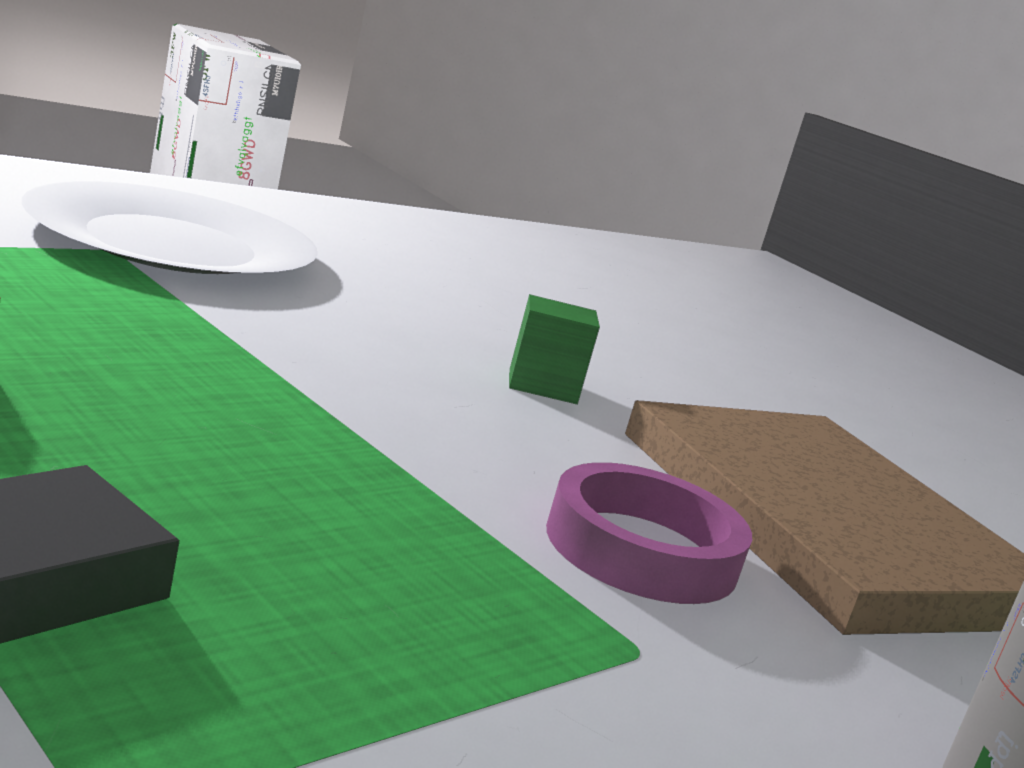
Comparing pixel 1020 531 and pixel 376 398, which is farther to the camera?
pixel 1020 531

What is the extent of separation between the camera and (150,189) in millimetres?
956

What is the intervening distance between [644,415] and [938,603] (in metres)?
0.210

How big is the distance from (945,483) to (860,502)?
0.175m

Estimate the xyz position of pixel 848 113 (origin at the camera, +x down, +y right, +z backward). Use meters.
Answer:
(-0.722, 0.898, -3.243)

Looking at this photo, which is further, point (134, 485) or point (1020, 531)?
point (1020, 531)

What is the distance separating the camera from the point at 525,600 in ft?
1.714

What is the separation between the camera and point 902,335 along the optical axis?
121.9cm

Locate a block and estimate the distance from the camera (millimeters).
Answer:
(553, 349), 766 millimeters

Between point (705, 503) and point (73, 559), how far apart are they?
319 mm

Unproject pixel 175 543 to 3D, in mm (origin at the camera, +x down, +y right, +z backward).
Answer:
(59, -124, -446)

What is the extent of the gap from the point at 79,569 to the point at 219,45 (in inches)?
54.83

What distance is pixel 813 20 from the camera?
3.341 m

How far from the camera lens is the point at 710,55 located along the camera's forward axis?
365.6 cm

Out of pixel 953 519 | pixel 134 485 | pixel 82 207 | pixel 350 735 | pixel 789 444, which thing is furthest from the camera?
pixel 82 207

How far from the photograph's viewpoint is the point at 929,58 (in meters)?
3.044

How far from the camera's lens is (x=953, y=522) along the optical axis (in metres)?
0.676

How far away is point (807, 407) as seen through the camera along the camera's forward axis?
0.900 metres
